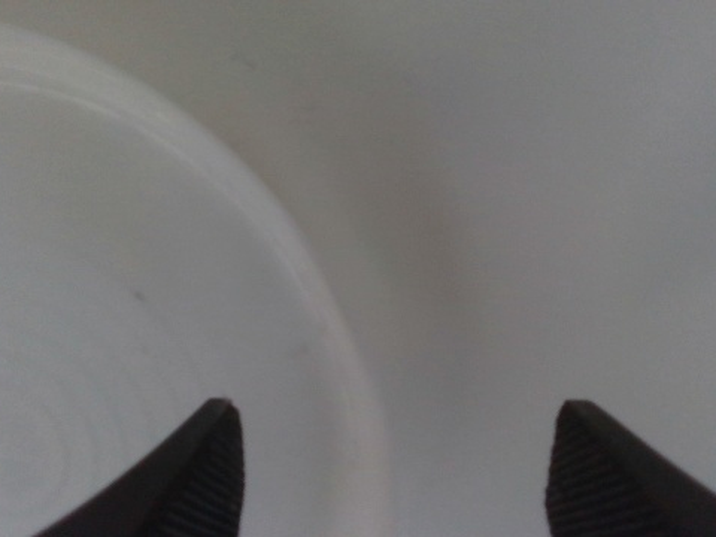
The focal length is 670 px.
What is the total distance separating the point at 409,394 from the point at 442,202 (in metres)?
0.043

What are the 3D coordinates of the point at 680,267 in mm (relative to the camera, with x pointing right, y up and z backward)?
(66, 0, -140)

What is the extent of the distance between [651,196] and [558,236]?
20mm

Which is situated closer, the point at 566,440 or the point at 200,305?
the point at 566,440

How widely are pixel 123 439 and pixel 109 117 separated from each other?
2.97 inches

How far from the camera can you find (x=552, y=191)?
14.1cm

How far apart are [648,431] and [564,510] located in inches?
1.79

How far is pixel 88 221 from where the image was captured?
0.505 feet

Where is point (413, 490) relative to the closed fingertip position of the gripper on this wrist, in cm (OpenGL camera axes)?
(0.7, -1.8, -3.5)

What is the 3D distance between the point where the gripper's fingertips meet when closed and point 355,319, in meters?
0.037

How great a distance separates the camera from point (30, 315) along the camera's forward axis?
0.159 metres

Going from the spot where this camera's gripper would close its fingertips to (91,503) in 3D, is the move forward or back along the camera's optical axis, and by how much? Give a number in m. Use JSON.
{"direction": "back", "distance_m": 0.036}

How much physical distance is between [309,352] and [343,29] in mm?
70

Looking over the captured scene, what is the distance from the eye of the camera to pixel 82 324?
158 mm

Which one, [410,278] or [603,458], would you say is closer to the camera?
[603,458]

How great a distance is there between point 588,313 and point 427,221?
0.039 meters

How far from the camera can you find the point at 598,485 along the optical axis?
0.097 metres

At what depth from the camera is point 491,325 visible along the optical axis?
14.6 centimetres

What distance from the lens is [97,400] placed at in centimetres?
16.0

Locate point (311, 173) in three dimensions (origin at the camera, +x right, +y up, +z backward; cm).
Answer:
(-1.0, 2.0, -14.5)

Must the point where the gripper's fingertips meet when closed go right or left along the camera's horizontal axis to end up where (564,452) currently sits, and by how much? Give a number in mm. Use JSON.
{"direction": "right", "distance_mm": 28}

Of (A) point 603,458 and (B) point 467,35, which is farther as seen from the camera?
(B) point 467,35

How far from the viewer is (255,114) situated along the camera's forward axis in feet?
0.477

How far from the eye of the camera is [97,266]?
0.155 m

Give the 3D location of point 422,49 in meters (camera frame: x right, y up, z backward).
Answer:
(0.013, 0.045, -0.140)
